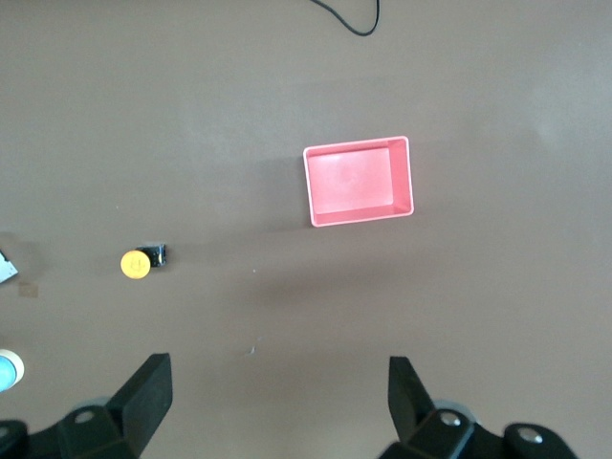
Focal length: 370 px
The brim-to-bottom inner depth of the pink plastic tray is 5.8 centimetres.
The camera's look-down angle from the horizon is 82°.
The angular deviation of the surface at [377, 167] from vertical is 88°.
